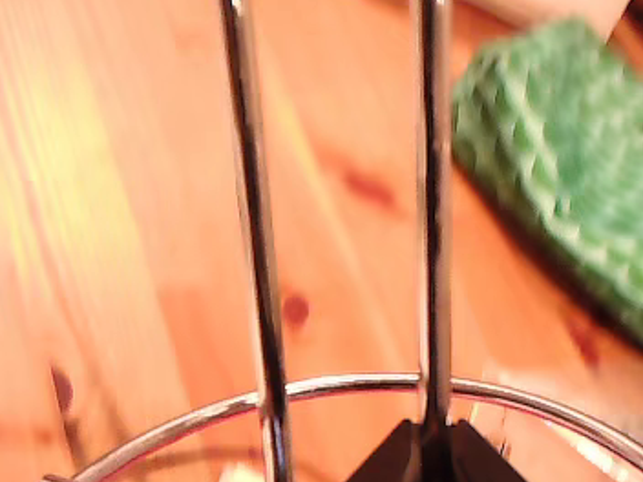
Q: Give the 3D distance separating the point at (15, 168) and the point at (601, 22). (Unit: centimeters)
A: 35.1
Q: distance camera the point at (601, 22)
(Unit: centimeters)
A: 50.9
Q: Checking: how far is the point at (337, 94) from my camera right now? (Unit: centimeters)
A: 44.7
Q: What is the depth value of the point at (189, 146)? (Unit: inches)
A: 15.7
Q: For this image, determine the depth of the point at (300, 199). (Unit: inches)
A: 15.7
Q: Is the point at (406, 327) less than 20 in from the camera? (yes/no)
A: yes
